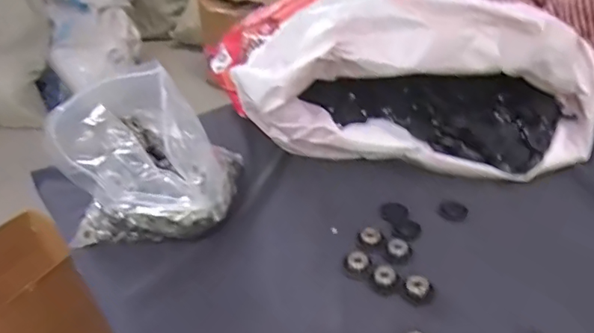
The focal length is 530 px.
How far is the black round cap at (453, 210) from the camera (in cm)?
63.0
